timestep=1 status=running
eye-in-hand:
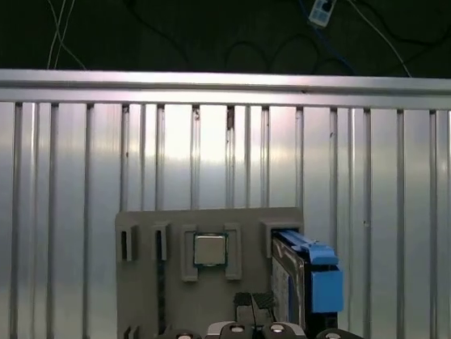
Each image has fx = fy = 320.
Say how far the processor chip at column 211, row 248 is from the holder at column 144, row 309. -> The vector from the processor chip at column 211, row 248 to the holder at column 144, row 309 has a length of 102 mm.
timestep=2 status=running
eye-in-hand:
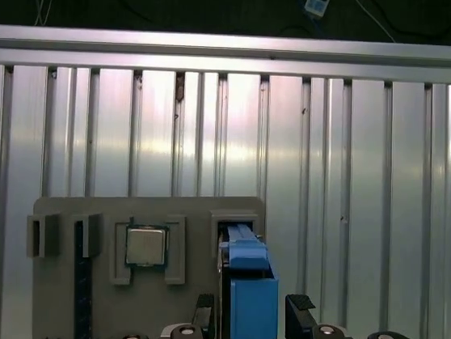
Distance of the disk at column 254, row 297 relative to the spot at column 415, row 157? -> The spot at column 415, row 157 and the disk at column 254, row 297 are 250 mm apart.
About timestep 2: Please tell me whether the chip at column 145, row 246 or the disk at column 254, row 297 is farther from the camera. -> Of the chip at column 145, row 246 and the disk at column 254, row 297, the one farther from the camera is the chip.
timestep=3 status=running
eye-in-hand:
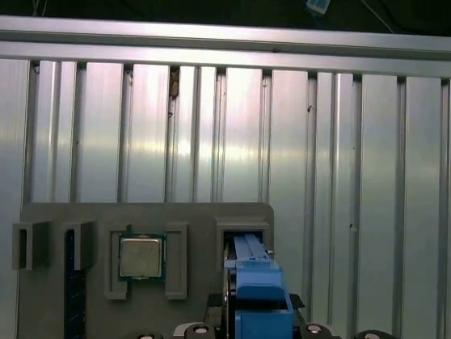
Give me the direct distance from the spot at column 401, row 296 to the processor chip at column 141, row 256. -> Between the spot at column 401, row 296 and the processor chip at column 141, row 256, the distance is 224 mm.
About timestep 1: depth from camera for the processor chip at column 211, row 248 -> The distance from the camera to the processor chip at column 211, row 248 is 338 mm.
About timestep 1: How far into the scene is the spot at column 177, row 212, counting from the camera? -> The spot at column 177, row 212 sits 353 mm from the camera.
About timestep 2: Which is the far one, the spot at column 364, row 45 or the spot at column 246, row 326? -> Out of the spot at column 364, row 45 and the spot at column 246, row 326, the one further from the camera is the spot at column 364, row 45.
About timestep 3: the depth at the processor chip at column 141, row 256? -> The processor chip at column 141, row 256 lies at roughly 247 mm from the camera.
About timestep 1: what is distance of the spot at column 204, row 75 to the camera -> The estimated depth of the spot at column 204, row 75 from the camera is 373 mm.
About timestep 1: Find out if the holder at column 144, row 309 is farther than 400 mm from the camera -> no
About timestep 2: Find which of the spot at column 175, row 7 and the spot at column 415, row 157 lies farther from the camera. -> Measured from the camera, the farther of the spot at column 175, row 7 and the spot at column 415, row 157 is the spot at column 175, row 7.
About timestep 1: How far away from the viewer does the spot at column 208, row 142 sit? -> The distance between the lens and the spot at column 208, row 142 is 368 mm.
